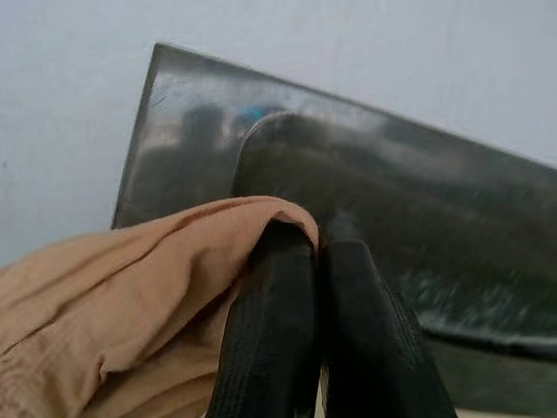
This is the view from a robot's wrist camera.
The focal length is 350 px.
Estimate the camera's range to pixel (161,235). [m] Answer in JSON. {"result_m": 0.084}
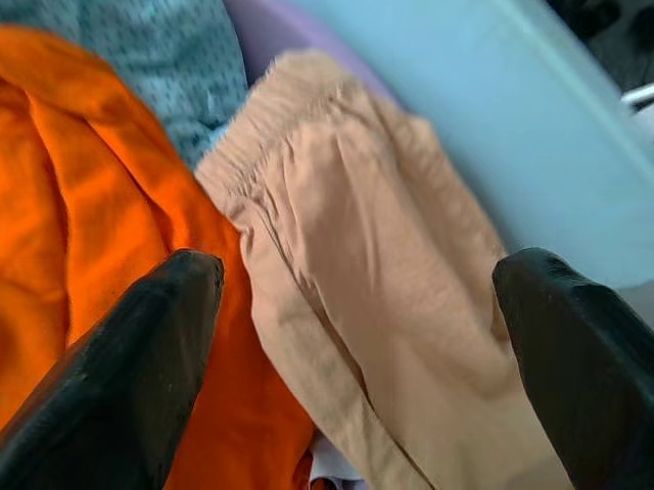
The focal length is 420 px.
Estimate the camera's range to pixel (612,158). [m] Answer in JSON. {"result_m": 0.171}
